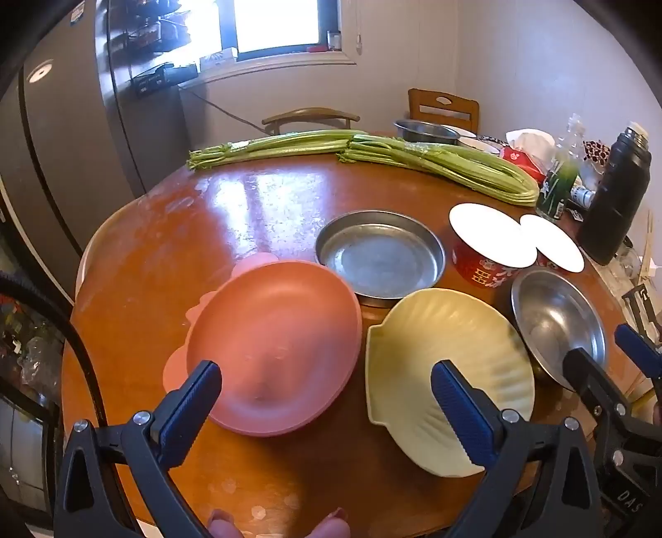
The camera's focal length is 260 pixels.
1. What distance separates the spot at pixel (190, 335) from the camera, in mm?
182 mm
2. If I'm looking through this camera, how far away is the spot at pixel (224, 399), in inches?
6.5 in
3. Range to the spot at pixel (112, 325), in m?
0.219 m
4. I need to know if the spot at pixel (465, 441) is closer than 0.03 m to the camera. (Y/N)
N
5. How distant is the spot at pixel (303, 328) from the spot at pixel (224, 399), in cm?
8.7 cm
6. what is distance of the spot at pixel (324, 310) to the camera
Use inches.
8.5 in
